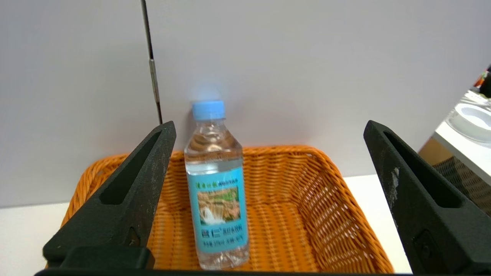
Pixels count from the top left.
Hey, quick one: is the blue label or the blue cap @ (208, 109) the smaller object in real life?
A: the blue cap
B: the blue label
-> A
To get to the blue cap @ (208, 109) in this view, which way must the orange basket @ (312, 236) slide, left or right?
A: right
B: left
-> B
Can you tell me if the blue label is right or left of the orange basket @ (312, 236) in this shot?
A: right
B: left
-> B
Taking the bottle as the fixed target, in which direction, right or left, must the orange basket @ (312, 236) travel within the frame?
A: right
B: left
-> B
